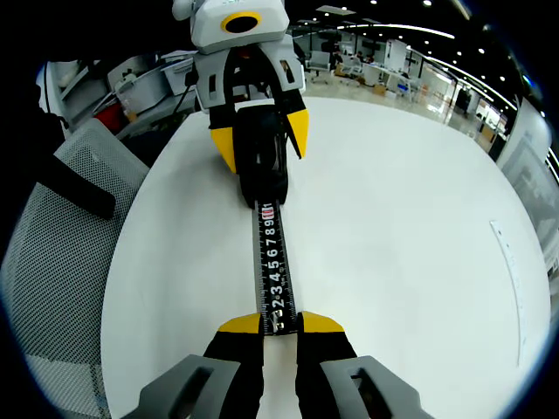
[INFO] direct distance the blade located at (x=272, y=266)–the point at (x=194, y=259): 0.07 m
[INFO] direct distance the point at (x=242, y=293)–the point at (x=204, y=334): 0.05 m
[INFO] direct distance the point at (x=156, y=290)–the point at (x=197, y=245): 0.06 m
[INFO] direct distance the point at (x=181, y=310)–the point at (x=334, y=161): 0.24 m
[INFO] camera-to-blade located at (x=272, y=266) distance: 0.14 m
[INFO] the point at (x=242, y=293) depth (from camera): 0.14 m
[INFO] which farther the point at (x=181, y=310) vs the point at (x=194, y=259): The point at (x=194, y=259)
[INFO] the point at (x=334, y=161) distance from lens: 0.23 m
